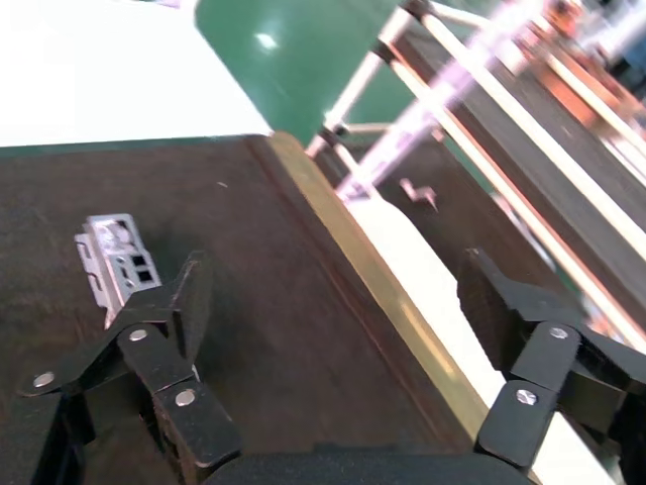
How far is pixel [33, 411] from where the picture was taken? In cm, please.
8.6 cm.
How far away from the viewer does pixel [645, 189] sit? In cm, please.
It's roughly 128.8 cm from the lens.
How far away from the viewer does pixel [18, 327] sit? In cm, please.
About 23.2 cm.
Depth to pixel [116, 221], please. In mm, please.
Roughly 281 mm.
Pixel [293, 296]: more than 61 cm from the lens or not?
No.
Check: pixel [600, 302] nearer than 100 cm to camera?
Yes.
